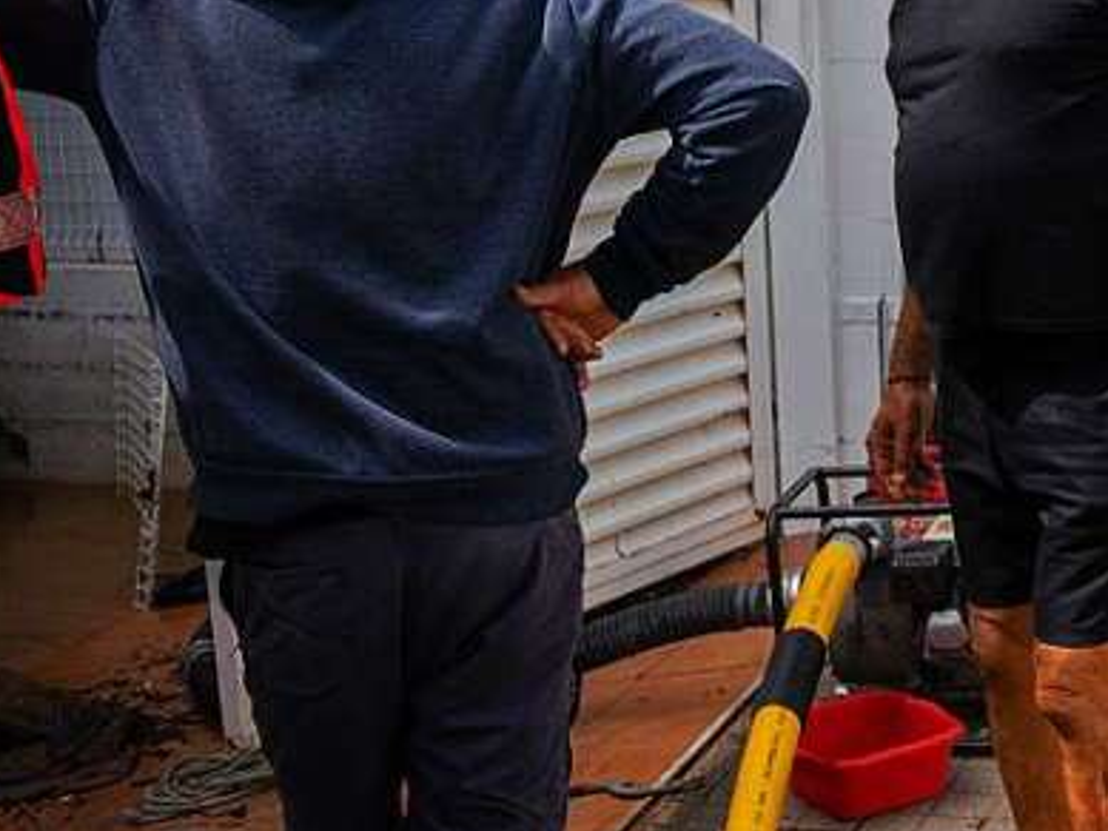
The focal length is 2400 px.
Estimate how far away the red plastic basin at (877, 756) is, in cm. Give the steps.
Endpoints: (795, 753), (955, 753)
Real span: about 32.8 cm
Span in pixels = 955 - 795 = 160 px
Depth = focal length * real span / span in pixels = 2400 * 32.8 / 160 = 492.0 cm
